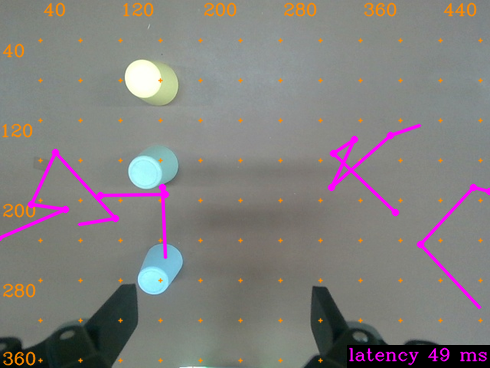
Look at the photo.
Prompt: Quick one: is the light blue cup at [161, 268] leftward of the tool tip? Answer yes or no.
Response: yes

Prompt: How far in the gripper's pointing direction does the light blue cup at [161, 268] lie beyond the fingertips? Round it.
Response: 14 inches

